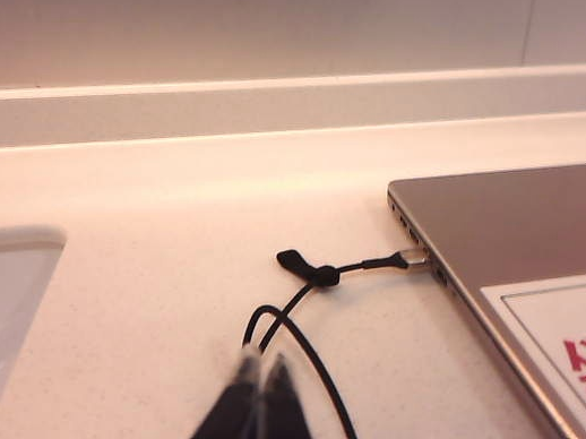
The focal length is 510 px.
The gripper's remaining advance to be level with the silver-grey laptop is 6.9 inches.
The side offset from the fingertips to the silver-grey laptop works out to 5.7 inches to the right.
